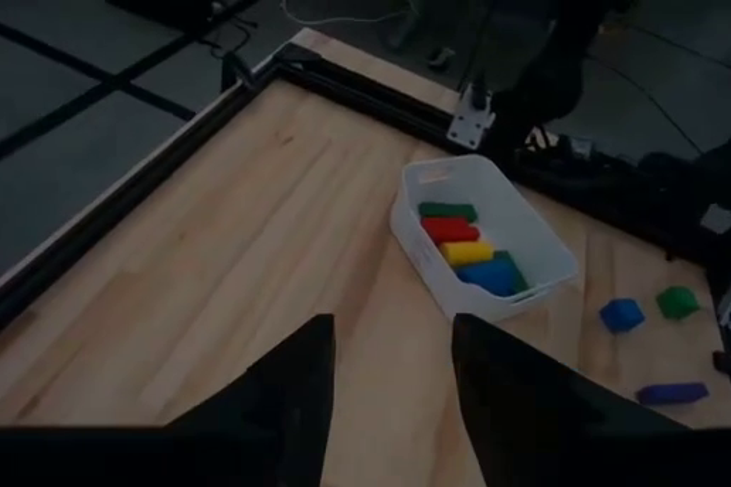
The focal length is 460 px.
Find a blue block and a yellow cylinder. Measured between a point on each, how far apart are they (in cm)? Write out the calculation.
Blue block: at (619, 313), depth ~ 55.1 cm
Yellow cylinder: at (462, 254), depth ~ 53.6 cm
Difference across the image ~ 20.7 cm
Depth difference = 55.1 - 53.6 = 1.5 cm
Total distance = sqrt(difference across the image**2 + depth difference**2) = sqrt(20.7**2 + 1.5**2) = 20.8 cm
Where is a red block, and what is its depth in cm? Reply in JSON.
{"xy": [446, 228], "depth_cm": 56.7}
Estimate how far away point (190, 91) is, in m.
2.075
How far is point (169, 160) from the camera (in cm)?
55.4
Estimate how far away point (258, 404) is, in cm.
6.3
